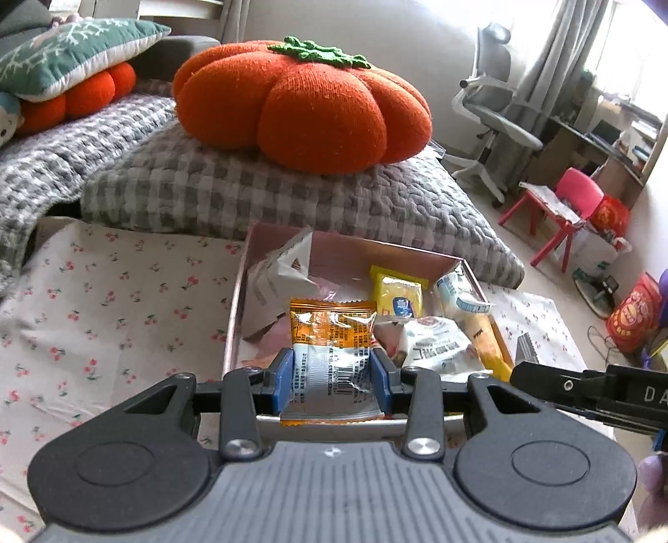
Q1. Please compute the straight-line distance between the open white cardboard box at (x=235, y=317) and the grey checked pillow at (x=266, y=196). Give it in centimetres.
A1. Around 16.8 centimetres.

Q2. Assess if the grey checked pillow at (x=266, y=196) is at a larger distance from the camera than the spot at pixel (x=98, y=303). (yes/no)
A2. Yes

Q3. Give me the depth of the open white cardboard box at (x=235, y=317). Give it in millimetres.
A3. Maybe 216 millimetres.

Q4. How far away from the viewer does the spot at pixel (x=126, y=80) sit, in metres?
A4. That's 0.440 metres.

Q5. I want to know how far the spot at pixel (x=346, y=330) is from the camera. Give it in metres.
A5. That's 0.159 metres.

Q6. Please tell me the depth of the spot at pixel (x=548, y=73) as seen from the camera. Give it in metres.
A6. Around 1.302 metres.

